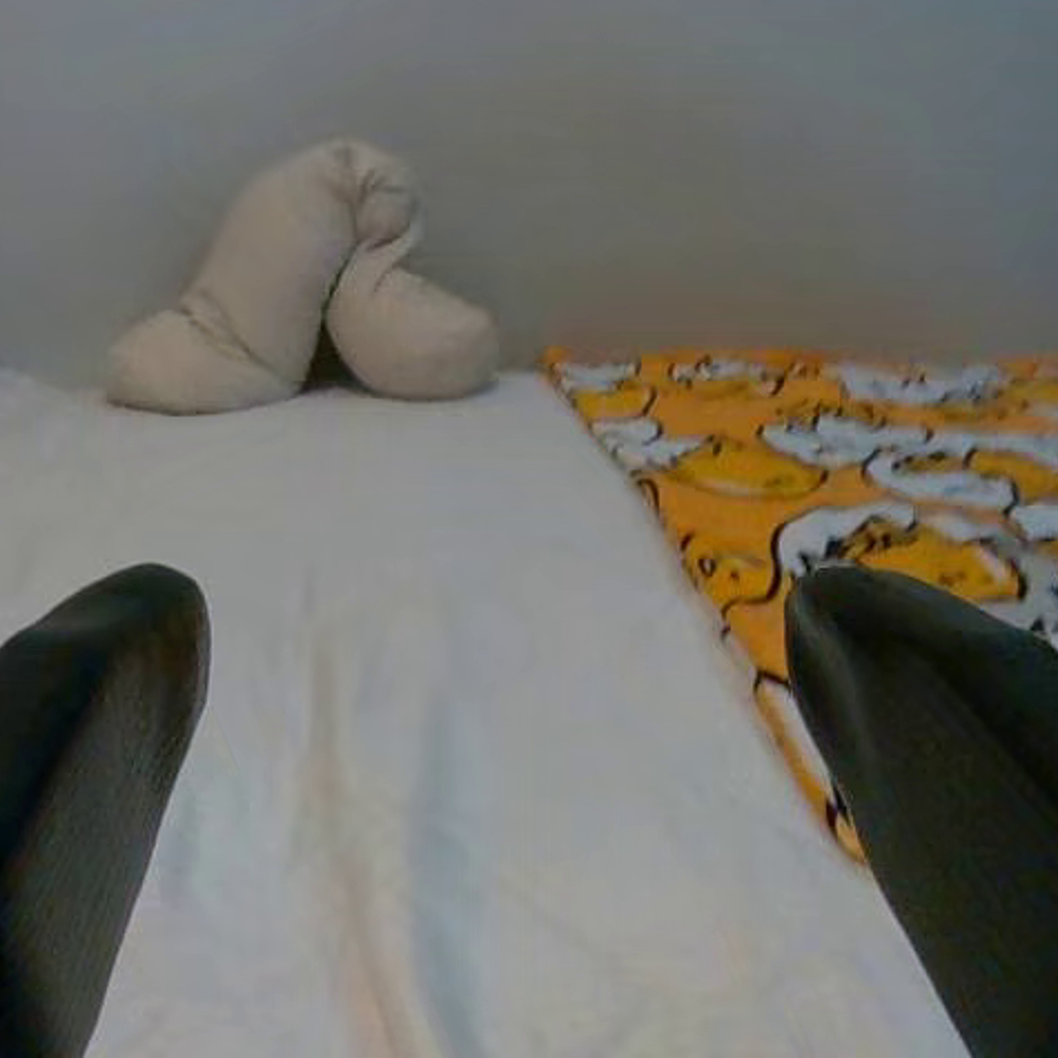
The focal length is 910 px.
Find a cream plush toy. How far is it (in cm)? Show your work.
Pixel: (299, 281)
Endpoints: (289, 159), (302, 381)
Apparent span = sqrt((302 - 289)^2 + (381 - 159)^2) = 222 px
Physical span ≈ 25.3 cm
Distance from the camera = focal length * physical span / apparent span = 910 * 25.3 / 222 = 103.7 cm
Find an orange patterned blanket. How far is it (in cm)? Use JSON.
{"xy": [874, 466], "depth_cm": 76.2}
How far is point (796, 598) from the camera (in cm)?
10.1
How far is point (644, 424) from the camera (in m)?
0.894
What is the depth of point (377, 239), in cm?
104.4
